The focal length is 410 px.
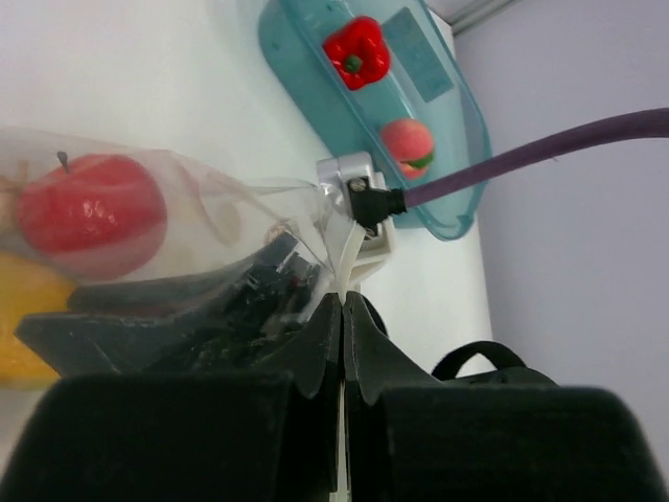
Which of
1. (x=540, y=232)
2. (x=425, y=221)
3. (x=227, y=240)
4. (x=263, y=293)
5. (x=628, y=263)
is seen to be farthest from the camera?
(x=540, y=232)

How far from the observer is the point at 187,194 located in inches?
12.72

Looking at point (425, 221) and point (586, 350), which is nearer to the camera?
point (425, 221)

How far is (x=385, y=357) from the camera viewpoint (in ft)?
0.294

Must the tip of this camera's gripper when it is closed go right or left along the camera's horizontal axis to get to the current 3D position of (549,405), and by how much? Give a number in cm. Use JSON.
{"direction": "right", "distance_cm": 1.6}

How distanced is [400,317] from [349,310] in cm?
40.3

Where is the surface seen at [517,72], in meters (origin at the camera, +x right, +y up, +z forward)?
(0.313, 0.314, 0.711)

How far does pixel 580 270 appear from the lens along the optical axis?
62.8 cm

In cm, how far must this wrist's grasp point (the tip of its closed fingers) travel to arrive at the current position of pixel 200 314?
5.7

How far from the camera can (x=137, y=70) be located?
33.3 cm

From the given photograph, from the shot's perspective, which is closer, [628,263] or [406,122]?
[406,122]

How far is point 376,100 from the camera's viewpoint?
1.832 feet

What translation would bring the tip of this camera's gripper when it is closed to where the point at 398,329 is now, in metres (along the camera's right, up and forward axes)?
(0.073, -0.078, 0.361)

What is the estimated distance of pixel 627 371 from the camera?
1.899 feet

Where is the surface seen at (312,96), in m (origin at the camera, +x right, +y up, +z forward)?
(-0.029, 0.160, 0.422)

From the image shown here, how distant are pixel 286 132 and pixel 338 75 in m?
0.087

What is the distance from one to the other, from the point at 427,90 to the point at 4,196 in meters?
0.513

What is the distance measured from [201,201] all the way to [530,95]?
61.5cm

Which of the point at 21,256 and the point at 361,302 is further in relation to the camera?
the point at 21,256

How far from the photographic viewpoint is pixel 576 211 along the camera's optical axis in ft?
2.086

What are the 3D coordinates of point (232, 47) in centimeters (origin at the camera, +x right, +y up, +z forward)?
(-10.7, 20.3, 40.4)

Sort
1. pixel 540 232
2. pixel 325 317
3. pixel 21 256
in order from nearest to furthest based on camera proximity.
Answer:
pixel 325 317
pixel 21 256
pixel 540 232

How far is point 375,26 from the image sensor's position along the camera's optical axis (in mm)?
455

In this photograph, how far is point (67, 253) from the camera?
23.9 cm

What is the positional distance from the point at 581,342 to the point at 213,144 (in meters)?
0.597

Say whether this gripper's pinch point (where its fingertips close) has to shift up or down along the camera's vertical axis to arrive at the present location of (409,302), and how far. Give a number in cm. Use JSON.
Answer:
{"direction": "down", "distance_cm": 4.7}

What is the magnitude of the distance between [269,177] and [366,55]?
18.3 centimetres
